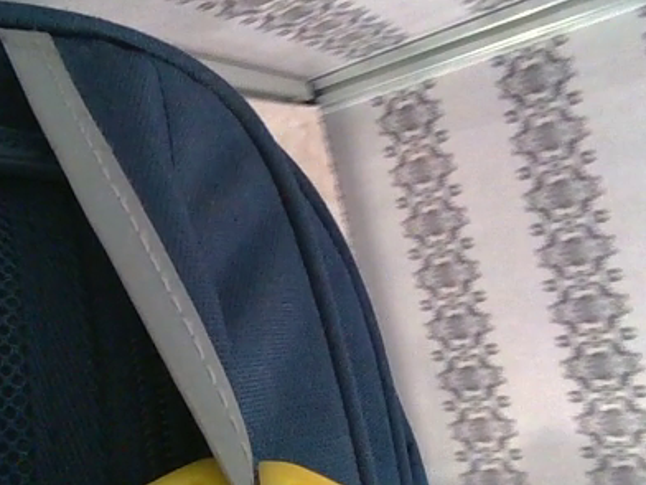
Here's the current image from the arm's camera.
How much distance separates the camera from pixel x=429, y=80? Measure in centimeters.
72.7
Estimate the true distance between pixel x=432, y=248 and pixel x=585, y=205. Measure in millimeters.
160
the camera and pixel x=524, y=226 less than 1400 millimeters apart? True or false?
True
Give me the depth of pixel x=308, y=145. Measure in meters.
0.658
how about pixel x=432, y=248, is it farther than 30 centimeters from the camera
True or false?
True
